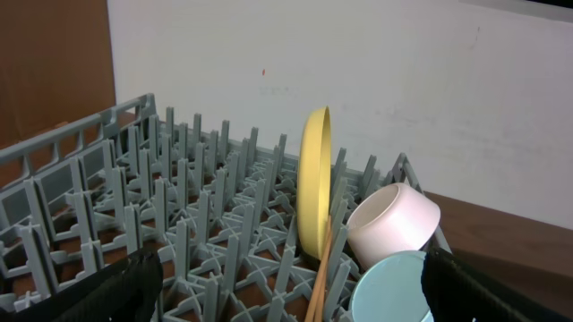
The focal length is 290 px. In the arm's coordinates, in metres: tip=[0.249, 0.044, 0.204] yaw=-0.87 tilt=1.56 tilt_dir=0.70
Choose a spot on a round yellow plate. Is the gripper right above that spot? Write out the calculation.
Round yellow plate: at (315, 187)
Going straight down, the gripper lands: below the image
Gap right in the image ≈ 0.039 m
Gap up in the image ≈ 0.162 m
Image right, in the arm's axes = (cos(yaw), sin(yaw)) = (cos(-0.87), sin(-0.87)) = (0.645, -0.764)
Image up, in the arm's axes = (-sin(yaw), cos(yaw)) = (0.764, 0.645)
Move = gap right × image right + gap up × image up = 0.039 × (0.645, -0.764) + 0.162 × (0.764, 0.645) = (0.149, 0.075) m
Goal = tip + move = (0.249, 0.044) + (0.149, 0.075) = (0.398, 0.119) m
Distance to move = √(0.149² + 0.075²) = 0.167 m
Lined up (within 0.02 m)? 0.167 ≥ 0.02, so no
